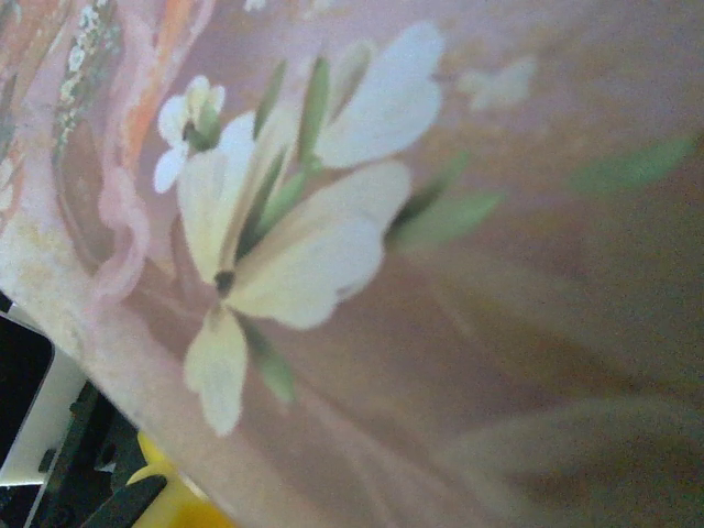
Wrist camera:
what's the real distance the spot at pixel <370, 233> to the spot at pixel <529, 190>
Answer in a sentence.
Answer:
The Euclidean distance from the spot at pixel <370, 233> to the spot at pixel <529, 190> measures 2.5 centimetres.
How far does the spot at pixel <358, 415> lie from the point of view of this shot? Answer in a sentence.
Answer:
From the viewpoint of this photo, the spot at pixel <358, 415> is 6.5 centimetres away.
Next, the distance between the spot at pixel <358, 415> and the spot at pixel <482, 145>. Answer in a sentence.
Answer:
The direct distance between the spot at pixel <358, 415> and the spot at pixel <482, 145> works out to 4.5 centimetres.
